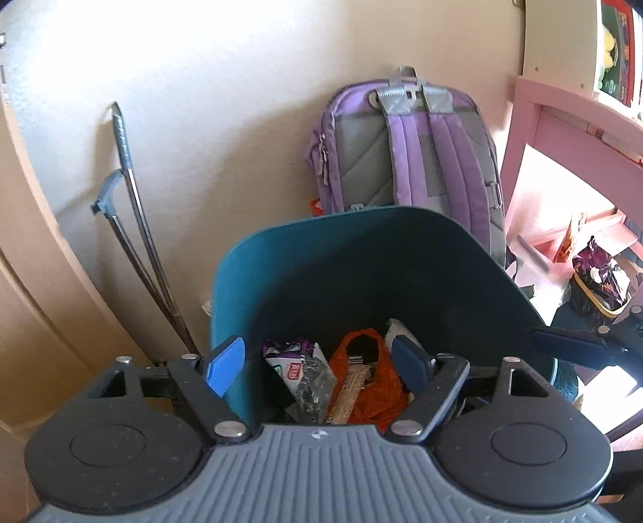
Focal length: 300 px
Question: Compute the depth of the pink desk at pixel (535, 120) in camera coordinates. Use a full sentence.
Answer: The pink desk at pixel (535, 120) lies at roughly 18.4 in from the camera.

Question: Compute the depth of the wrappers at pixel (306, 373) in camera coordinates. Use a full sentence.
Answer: The wrappers at pixel (306, 373) lies at roughly 11.7 in from the camera.

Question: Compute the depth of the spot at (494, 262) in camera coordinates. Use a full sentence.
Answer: The spot at (494, 262) lies at roughly 8.6 in from the camera.

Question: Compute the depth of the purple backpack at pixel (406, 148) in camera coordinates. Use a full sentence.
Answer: The purple backpack at pixel (406, 148) lies at roughly 16.0 in from the camera.

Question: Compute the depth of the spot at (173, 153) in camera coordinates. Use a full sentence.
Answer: The spot at (173, 153) lies at roughly 17.4 in from the camera.

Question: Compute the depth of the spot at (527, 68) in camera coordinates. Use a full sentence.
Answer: The spot at (527, 68) lies at roughly 17.2 in from the camera.

